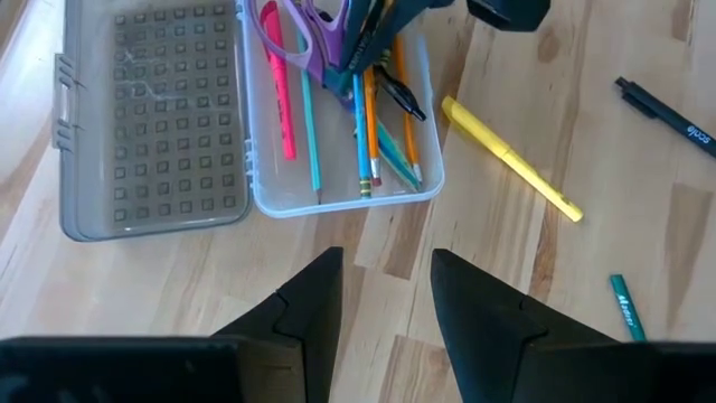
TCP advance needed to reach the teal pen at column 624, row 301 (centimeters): 12.6
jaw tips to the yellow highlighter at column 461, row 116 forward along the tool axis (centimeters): 19.1
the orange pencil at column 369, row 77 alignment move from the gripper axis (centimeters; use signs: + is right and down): [-0.4, -5.2]
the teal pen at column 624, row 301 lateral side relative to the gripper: right
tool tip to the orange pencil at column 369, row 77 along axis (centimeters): 19.2
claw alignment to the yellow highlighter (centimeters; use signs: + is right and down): [6.8, -2.3]
